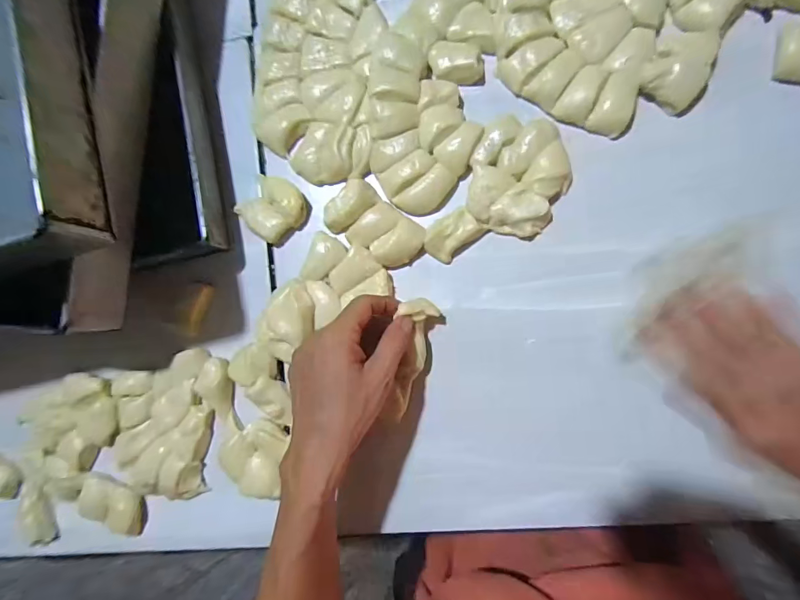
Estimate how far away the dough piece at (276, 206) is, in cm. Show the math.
Edges: (258, 179), (308, 220)
Actual size ~ 6.0 cm
Apparent size = sqrt((308 - 258)**2 + (220 - 179)**2) = 65 px
Focal length ~ 410 px
Depth = focal length * actual size / apparent size = 410 * 6.0 / 65 = 37.8 cm
